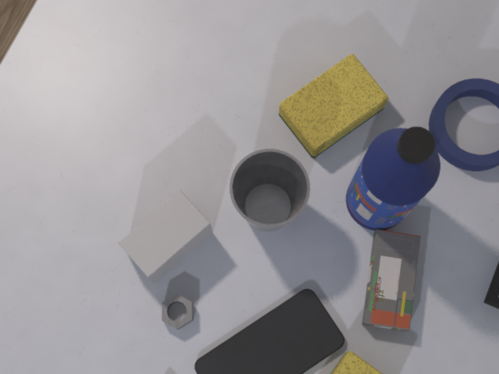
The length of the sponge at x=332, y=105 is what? 10.7 cm
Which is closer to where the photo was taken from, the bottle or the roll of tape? the bottle
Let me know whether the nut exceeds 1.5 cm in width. yep
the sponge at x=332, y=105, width 7.0 cm
